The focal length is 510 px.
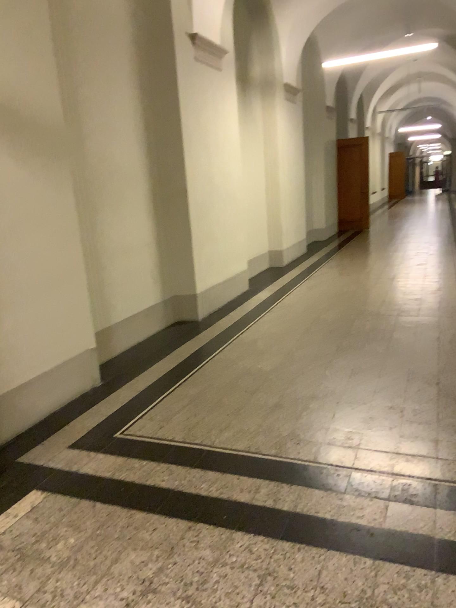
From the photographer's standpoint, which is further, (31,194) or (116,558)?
(31,194)

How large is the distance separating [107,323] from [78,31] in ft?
8.03

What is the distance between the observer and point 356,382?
12.1ft

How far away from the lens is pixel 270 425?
3125mm

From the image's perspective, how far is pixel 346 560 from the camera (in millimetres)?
1979

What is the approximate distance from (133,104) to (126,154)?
1.68 feet

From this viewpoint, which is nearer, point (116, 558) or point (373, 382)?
point (116, 558)

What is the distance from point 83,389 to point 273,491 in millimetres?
1966

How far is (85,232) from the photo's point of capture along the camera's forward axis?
4273mm

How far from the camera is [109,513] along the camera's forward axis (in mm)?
2381

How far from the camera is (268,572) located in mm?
1947

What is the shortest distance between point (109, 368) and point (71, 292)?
2.94ft

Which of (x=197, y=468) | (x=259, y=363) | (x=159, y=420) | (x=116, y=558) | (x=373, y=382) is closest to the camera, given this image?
(x=116, y=558)

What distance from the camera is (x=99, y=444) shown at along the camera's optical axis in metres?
3.03

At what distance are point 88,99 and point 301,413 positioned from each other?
309 centimetres

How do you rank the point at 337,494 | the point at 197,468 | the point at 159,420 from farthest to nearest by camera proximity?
1. the point at 159,420
2. the point at 197,468
3. the point at 337,494

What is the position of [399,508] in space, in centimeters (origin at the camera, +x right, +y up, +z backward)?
(76, -92, -227)

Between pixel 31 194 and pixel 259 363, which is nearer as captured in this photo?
pixel 31 194

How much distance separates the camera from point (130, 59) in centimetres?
479

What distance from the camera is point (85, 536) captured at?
2.22 meters

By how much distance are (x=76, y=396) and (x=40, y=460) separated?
0.91 meters

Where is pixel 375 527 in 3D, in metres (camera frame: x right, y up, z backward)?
(0.62, -0.96, -2.15)

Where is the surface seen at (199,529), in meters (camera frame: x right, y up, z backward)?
(-0.13, -1.00, -2.22)
